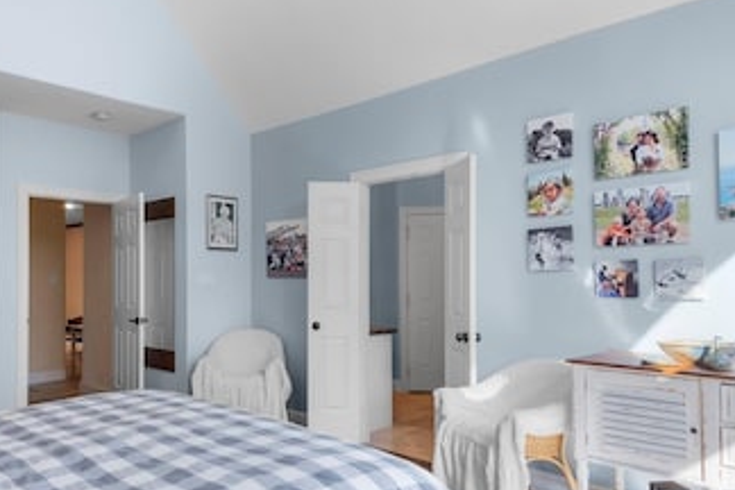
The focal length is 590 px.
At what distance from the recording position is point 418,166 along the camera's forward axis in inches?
168

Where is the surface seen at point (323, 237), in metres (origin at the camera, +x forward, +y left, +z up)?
(4.50, 0.38, 0.05)

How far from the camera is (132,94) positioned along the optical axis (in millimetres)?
4412

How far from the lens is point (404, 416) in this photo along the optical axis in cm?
544

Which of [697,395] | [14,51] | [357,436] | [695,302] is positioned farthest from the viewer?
[357,436]

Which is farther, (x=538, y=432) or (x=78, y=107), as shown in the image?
(x=78, y=107)

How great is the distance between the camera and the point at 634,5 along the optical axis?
3342mm

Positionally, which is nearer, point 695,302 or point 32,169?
point 695,302

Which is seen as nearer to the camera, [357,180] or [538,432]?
[538,432]

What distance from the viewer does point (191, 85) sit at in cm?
489

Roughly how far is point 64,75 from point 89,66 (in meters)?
0.21

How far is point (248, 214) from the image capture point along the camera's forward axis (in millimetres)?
5397

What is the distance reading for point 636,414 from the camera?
8.68 feet

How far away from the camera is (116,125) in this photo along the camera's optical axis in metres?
5.08

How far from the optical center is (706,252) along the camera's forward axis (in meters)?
3.08

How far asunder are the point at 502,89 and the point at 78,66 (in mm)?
2922

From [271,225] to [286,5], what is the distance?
1855 mm

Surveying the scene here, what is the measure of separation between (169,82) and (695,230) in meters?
3.82

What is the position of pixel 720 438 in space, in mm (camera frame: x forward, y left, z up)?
(2442, -1355, -770)

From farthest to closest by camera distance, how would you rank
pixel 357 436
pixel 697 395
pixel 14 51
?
pixel 357 436 → pixel 14 51 → pixel 697 395

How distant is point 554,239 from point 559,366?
2.41ft

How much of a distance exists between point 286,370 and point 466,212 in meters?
2.12

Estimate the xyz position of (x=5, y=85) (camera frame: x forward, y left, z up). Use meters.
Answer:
(3.89, 2.56, 1.12)
